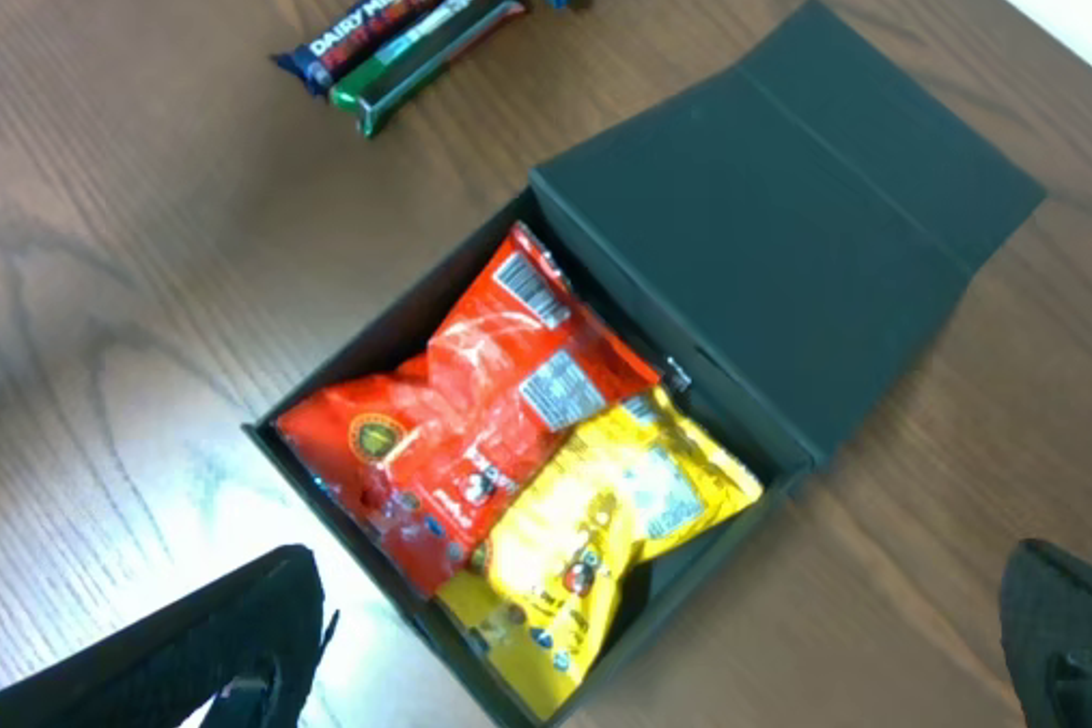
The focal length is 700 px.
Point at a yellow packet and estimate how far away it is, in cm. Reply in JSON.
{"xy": [640, 485], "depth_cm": 35.2}
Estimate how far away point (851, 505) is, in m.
0.39
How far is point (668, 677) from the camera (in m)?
0.37
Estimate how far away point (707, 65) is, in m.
0.45
